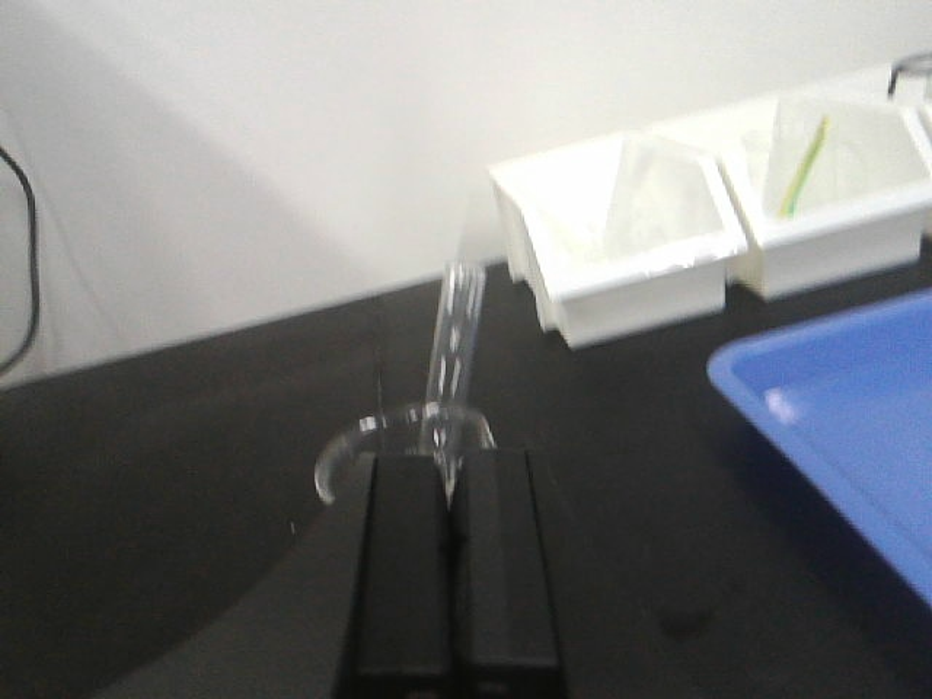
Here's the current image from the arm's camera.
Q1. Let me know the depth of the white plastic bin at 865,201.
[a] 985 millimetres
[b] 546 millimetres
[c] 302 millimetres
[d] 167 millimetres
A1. b

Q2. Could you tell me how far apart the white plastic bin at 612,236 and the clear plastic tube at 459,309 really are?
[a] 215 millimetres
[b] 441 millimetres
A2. b

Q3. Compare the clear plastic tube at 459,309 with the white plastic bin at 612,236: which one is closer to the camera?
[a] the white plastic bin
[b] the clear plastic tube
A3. b

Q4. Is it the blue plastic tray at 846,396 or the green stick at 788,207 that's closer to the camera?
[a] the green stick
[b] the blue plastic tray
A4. b

